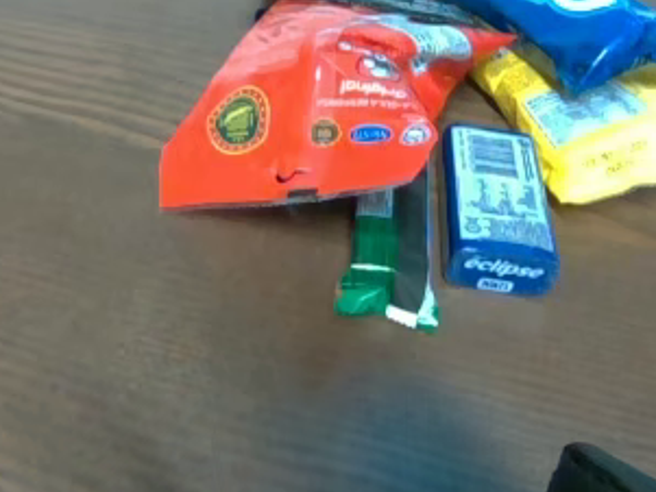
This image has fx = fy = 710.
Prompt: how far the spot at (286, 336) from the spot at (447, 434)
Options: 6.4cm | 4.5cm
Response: 6.4cm

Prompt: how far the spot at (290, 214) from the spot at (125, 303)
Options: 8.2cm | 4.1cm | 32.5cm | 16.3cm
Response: 8.2cm

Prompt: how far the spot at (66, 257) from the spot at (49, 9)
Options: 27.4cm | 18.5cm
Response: 18.5cm

